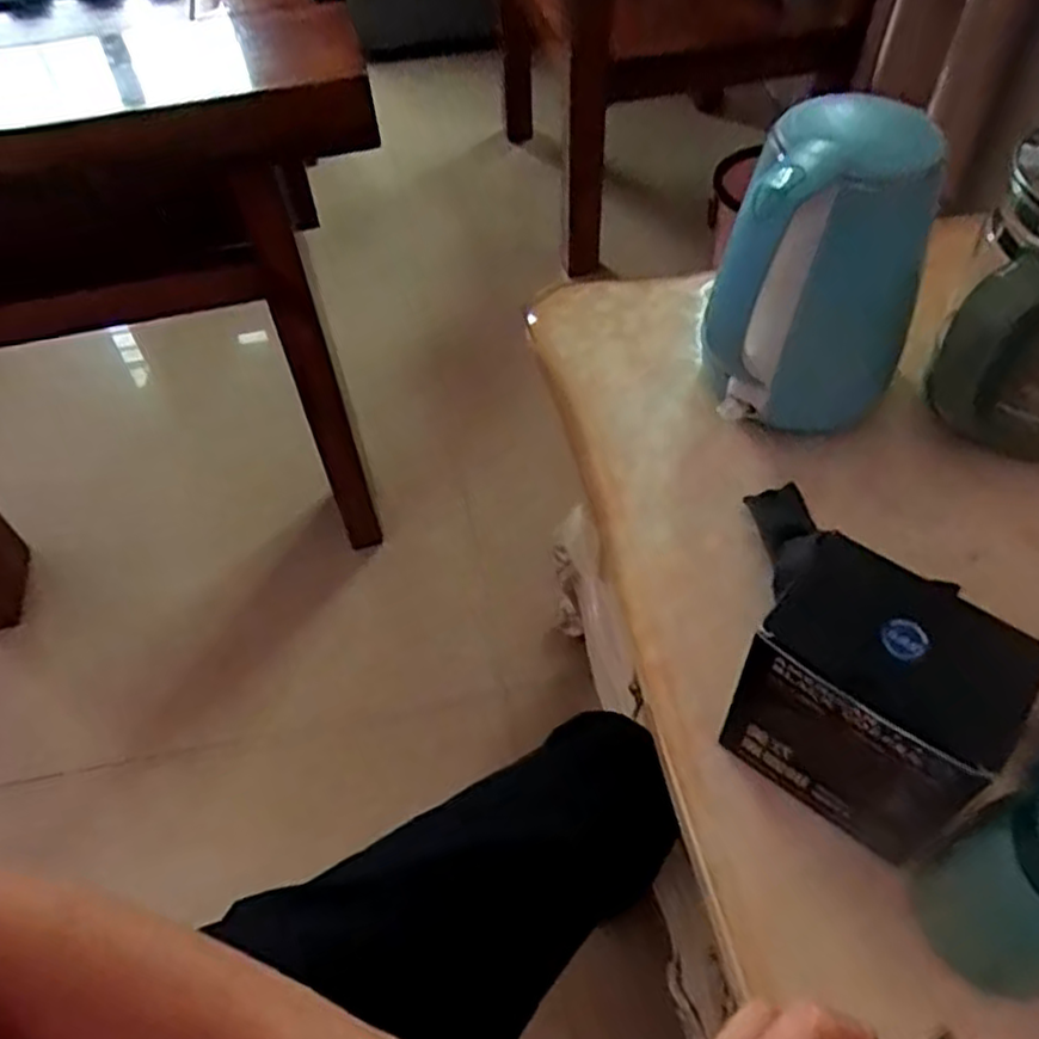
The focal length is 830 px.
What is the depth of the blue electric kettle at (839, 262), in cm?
58.5
